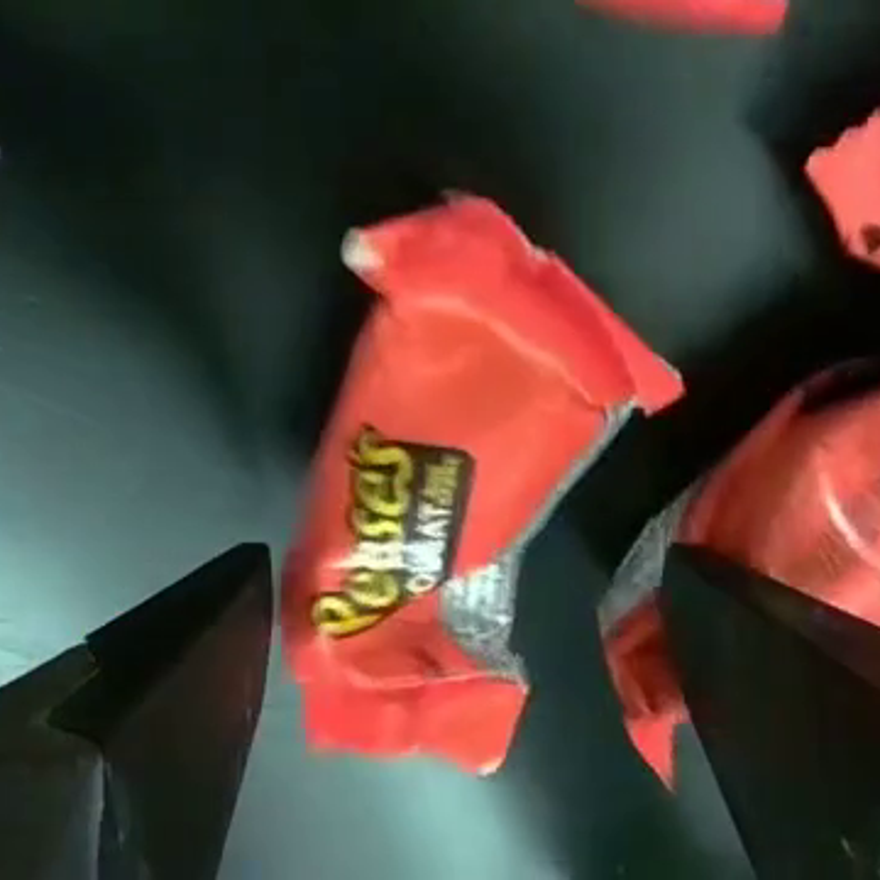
Query: Looking at the wrist camera feed, what's the up/down separation between the orange-red candy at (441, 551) and the gripper's pointing line? Use centimeters. Positive means up.
Result: 0.9
Query: Estimate how far the orange-red candy sits to the left or right of the gripper tips. Use centimeters. Count right as positive.
Result: -0.4
